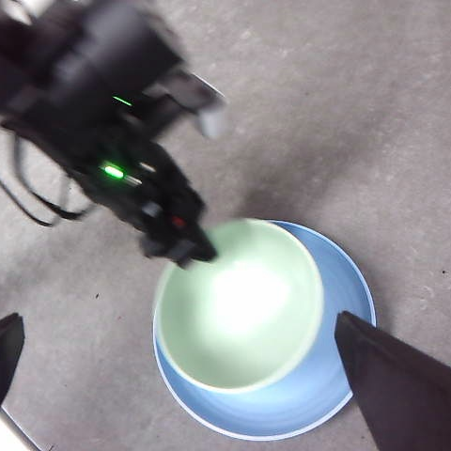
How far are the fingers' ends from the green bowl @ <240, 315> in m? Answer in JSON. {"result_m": 0.268}
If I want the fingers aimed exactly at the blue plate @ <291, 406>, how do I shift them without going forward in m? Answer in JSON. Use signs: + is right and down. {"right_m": 0.092, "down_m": 0.196}
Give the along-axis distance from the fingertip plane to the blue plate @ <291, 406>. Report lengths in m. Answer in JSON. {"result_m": 0.170}
